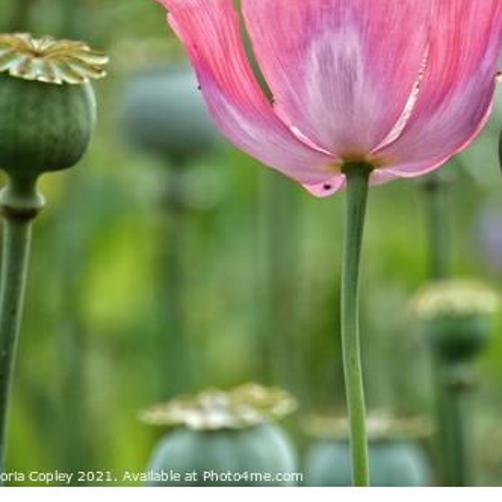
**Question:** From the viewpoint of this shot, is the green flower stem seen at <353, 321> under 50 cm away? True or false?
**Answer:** false

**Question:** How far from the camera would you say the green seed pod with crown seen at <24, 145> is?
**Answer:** approximately 65.0 cm

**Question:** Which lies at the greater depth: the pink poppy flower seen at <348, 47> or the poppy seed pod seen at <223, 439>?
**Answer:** the poppy seed pod

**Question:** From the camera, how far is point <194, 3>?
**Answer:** approximately 63.8 cm

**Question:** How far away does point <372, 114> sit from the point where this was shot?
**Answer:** approximately 64.5 cm

